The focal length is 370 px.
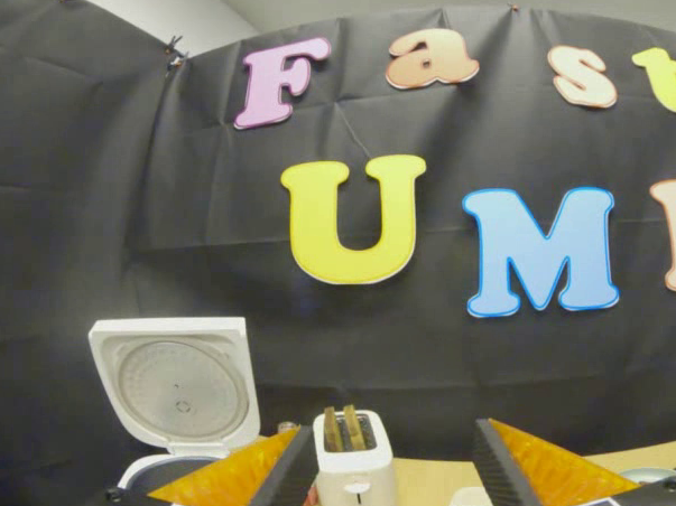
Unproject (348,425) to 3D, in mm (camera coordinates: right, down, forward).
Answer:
(9, 360, 589)

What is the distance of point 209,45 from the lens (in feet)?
6.162

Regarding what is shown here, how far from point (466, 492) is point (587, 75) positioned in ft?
4.118

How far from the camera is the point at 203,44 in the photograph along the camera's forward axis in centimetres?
183.1

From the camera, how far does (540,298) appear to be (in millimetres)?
735

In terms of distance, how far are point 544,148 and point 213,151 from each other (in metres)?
0.945

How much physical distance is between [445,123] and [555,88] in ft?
1.150

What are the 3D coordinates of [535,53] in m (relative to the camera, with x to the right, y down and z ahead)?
(0.543, -0.684, 0.776)

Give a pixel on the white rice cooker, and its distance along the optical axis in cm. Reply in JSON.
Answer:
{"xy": [173, 386], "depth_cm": 51.4}

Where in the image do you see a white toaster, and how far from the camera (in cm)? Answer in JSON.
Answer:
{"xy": [358, 466], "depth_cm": 48.6}

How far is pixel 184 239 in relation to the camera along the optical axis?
1.019 meters

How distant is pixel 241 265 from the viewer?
96.1 cm

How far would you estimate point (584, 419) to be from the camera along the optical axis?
0.659 meters

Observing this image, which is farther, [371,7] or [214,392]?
[371,7]

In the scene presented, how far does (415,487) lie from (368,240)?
67.3cm

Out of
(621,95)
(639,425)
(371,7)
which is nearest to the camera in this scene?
(639,425)

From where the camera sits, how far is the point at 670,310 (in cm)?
60.3

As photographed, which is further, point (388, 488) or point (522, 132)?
point (522, 132)

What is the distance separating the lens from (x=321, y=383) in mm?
879
